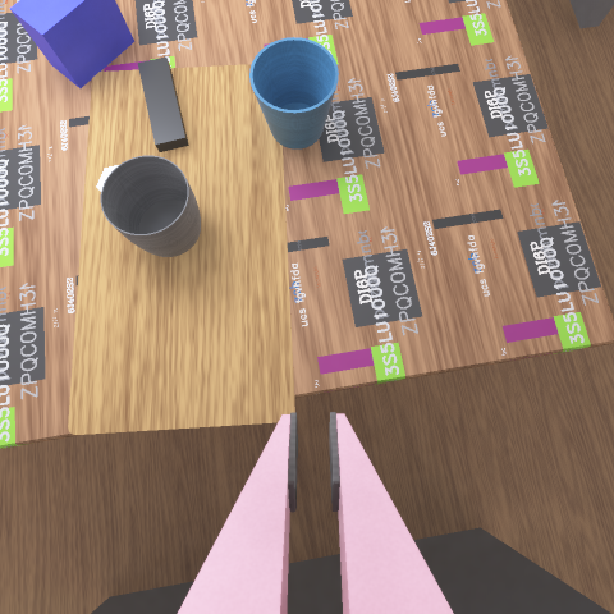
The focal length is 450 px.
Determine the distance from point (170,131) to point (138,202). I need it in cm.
9.0
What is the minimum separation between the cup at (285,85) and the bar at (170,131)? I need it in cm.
8.8
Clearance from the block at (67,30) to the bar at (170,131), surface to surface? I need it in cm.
3.8
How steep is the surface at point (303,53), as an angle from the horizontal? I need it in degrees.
80
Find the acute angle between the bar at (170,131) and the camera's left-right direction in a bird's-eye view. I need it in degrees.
75
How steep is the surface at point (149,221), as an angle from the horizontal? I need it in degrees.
1
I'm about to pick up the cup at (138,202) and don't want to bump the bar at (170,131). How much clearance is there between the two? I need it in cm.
5.5
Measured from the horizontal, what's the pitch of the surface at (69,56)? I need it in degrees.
90
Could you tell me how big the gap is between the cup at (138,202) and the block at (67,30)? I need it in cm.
16.8
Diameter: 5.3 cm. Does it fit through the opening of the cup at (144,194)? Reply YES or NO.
YES
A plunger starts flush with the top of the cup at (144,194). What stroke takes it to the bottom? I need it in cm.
7.1
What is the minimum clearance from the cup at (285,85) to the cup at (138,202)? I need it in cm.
10.0
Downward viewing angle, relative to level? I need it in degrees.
76
